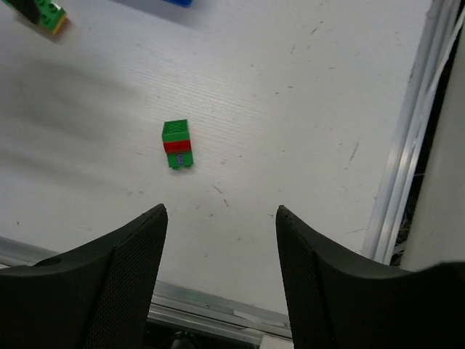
Should the camera swing right or left to bring the green-and-yellow lego at (47, 14) toward the centre of the view?
Left.

If you scatter-plot the objects' pixel coordinates on matplotlib's default y-up axes without inverting them, which of the green-and-yellow lego at (47, 14) or the metal rail at (396, 182) is plotted higher?
The metal rail.

If the image were displayed upside down on a monitor, which of the metal rail at (396, 182) or the green-and-yellow lego at (47, 14) would a viewer see further down the screen?
The green-and-yellow lego.

Poking the metal rail at (396, 182) so it drifts toward the green-and-yellow lego at (47, 14): right or left side, as the camera sees it?
Right.

Taking rightward in the camera view as positive, is the sideways position of the metal rail at (396, 182) minus that of the gripper negative or positive?
Positive.

